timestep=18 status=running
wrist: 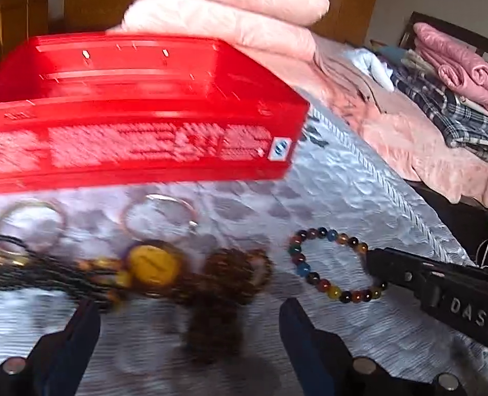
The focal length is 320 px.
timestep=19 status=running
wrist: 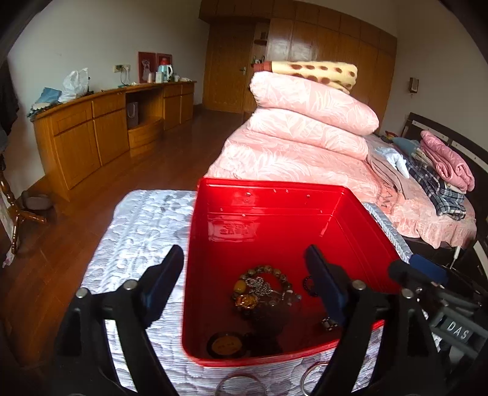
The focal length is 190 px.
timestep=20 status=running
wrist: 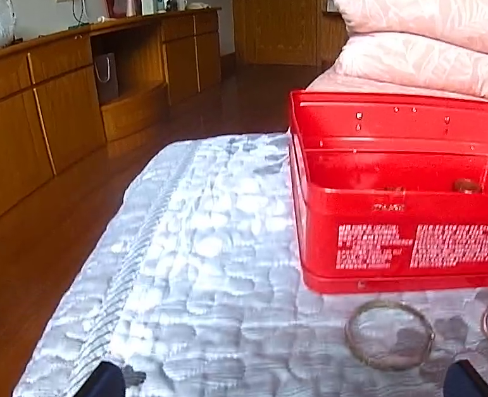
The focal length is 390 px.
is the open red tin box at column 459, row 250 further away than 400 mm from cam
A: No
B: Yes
A
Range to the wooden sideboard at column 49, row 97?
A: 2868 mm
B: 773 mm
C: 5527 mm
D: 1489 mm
D
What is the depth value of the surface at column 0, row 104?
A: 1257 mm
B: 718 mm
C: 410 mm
A
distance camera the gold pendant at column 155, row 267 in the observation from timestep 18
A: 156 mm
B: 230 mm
A
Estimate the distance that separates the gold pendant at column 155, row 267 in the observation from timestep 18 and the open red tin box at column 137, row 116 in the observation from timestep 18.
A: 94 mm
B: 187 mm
A
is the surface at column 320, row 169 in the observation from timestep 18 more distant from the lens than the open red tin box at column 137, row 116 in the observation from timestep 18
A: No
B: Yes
B
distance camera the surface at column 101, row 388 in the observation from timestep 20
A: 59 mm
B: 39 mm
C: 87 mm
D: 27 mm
C
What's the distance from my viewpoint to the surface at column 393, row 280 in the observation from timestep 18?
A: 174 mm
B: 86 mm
A
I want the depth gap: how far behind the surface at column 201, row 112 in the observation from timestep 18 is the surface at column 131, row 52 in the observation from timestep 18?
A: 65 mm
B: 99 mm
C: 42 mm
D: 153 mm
D
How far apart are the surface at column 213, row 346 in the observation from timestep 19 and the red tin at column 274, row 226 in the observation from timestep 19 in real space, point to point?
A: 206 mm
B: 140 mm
A
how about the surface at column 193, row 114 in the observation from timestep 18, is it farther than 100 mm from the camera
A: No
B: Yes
B
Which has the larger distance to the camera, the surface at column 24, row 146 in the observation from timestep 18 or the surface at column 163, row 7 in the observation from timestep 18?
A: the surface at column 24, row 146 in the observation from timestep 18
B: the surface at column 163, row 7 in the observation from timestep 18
B
